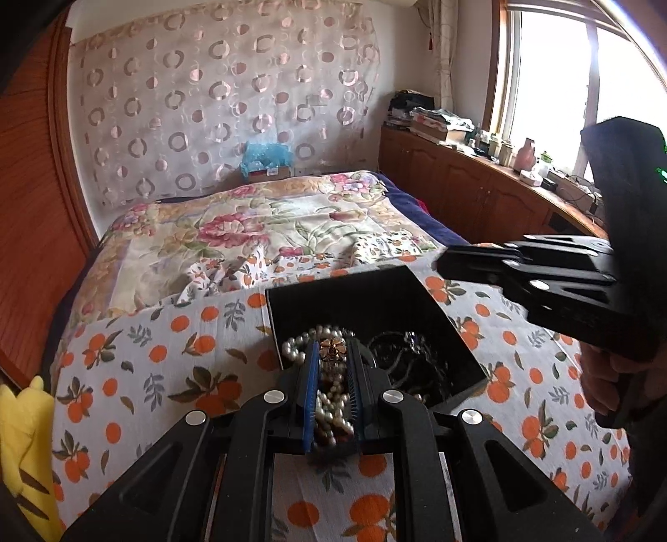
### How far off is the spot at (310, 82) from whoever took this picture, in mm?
1434mm

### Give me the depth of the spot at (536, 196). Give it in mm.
908mm

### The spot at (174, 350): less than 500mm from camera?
yes

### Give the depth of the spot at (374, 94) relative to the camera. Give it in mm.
1633mm

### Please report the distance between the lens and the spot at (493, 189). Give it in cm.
114.7cm

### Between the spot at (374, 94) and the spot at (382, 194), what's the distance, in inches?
45.7in

